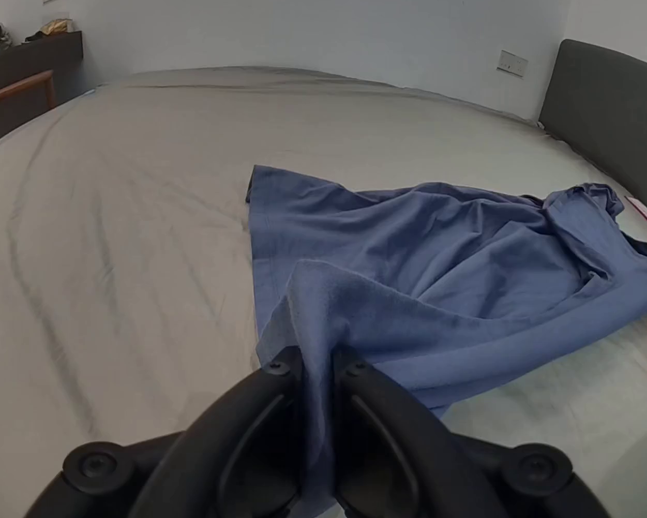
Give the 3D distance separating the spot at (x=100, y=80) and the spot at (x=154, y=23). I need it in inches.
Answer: 15 inches.
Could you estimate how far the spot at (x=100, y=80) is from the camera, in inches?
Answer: 36 inches.
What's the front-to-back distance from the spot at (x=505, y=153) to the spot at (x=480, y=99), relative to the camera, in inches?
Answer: 18 inches.
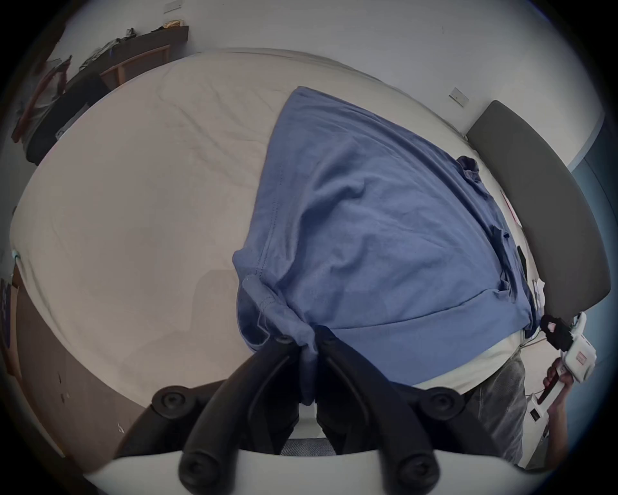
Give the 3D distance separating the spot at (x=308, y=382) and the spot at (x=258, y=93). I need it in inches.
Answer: 16 inches.
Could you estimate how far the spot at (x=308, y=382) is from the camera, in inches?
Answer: 3 inches.
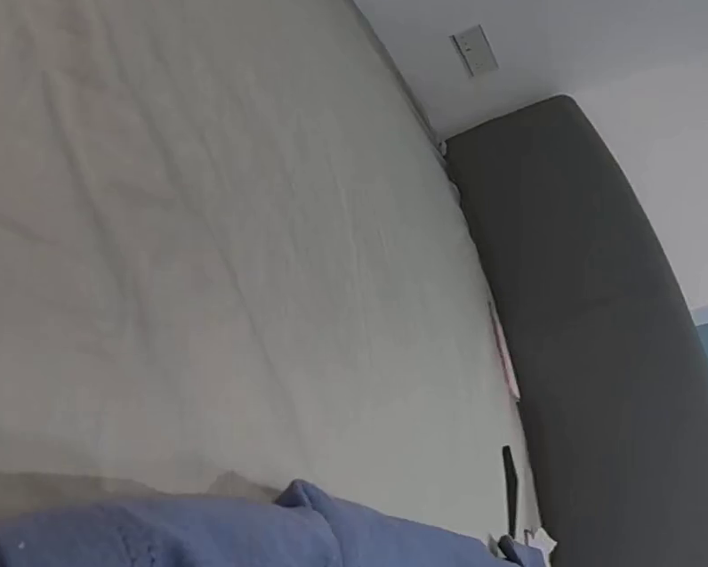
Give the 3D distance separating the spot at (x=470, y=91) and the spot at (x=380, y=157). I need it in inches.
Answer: 48 inches.
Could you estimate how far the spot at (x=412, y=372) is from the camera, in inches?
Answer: 14 inches.
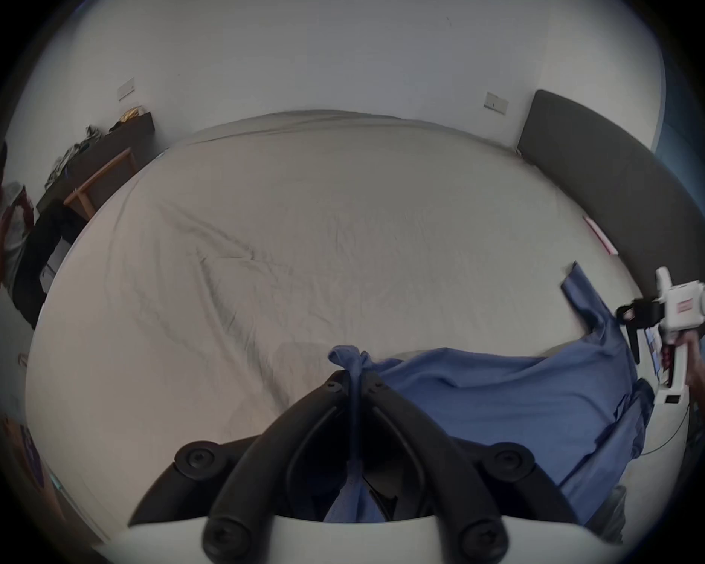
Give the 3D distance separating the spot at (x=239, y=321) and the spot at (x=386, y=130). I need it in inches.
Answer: 32 inches.
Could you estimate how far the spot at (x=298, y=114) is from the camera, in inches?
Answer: 30 inches.
